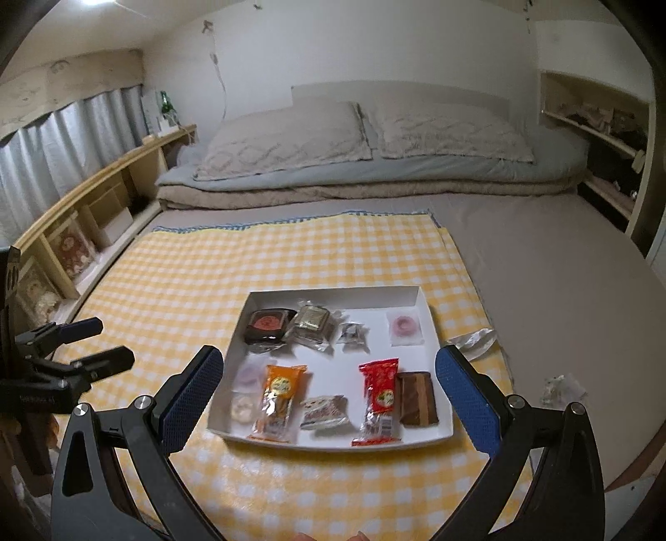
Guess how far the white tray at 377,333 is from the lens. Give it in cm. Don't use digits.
Forty-two centimetres
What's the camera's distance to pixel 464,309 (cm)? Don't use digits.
Forty-three centimetres
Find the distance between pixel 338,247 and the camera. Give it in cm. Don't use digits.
Sixty-one centimetres
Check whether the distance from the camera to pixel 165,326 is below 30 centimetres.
No
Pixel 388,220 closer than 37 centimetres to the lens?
No
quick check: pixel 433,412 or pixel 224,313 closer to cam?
Pixel 433,412
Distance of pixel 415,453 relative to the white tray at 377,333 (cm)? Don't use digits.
Twenty-one centimetres
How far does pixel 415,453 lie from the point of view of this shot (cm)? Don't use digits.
Twenty-six centimetres
